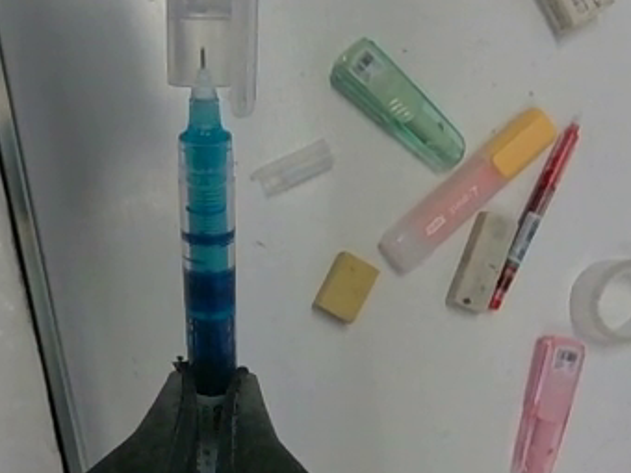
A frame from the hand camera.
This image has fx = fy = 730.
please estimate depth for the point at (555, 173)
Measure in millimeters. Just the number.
429
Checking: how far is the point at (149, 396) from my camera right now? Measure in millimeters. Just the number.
363
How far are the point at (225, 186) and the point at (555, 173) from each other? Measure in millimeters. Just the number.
336
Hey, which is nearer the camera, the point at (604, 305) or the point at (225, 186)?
point at (225, 186)
